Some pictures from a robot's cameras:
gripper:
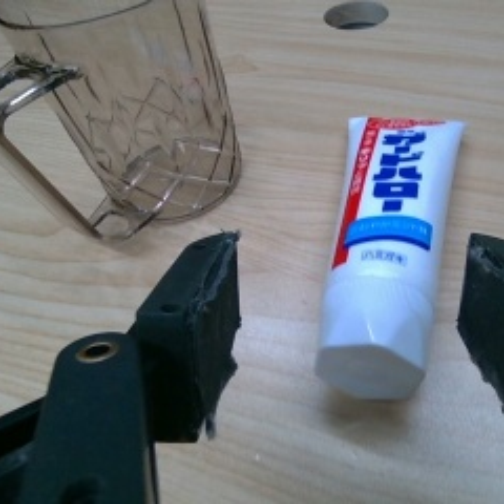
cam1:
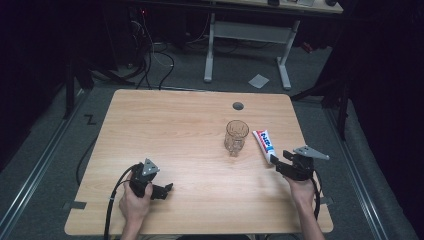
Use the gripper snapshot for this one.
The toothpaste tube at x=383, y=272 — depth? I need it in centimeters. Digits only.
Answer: 14.8
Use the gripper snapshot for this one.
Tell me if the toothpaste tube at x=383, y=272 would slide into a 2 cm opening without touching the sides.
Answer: No
